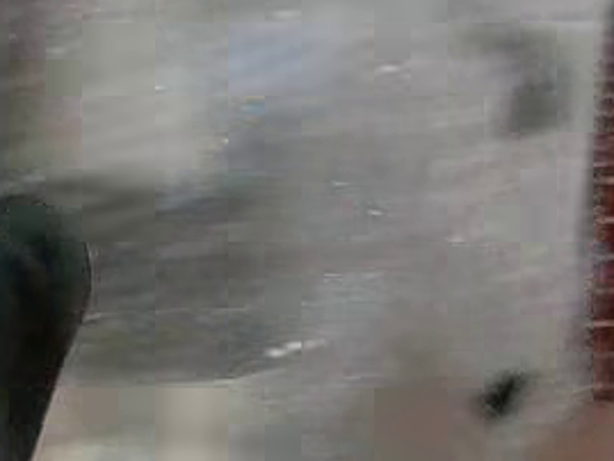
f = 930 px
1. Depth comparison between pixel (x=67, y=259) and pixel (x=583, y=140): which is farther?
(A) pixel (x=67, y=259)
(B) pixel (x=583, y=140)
B
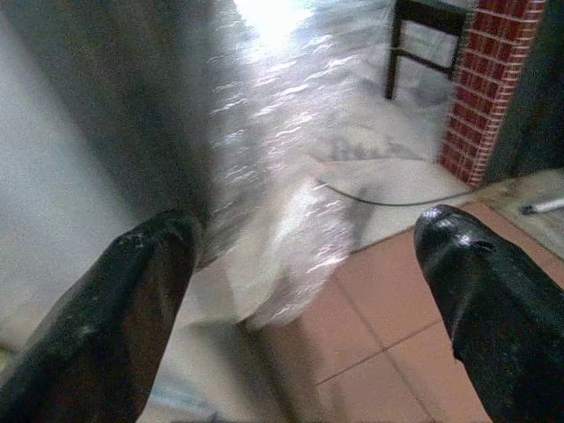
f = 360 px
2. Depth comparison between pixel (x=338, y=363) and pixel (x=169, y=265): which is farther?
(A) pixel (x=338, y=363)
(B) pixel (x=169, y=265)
A
